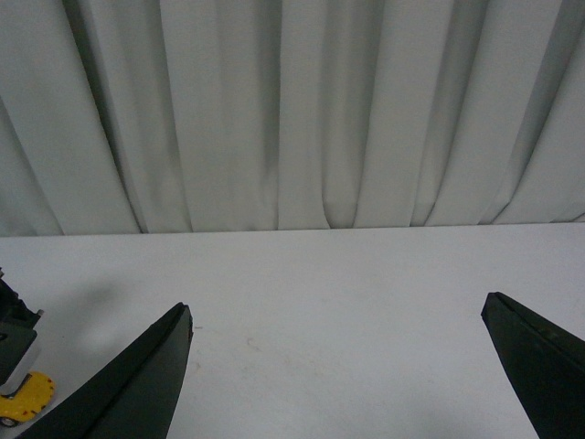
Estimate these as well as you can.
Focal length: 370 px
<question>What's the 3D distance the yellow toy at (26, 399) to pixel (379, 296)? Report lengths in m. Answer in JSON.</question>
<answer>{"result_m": 0.391}</answer>
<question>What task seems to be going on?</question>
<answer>No clear task is visible; the open gripper is over a mostly empty white surface.</answer>
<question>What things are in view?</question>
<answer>There is a white surface, a pale curtain, two dark gripper fingers, a yellow object and a partly visible dark and grey item.</answer>
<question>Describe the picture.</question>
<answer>Two dark gripper fingers reach over a white surface in front of a pale pleated curtain, with a yellow object and a dark and grey item at the left edge.</answer>
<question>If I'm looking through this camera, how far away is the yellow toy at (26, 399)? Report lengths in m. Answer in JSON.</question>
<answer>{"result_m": 0.323}</answer>
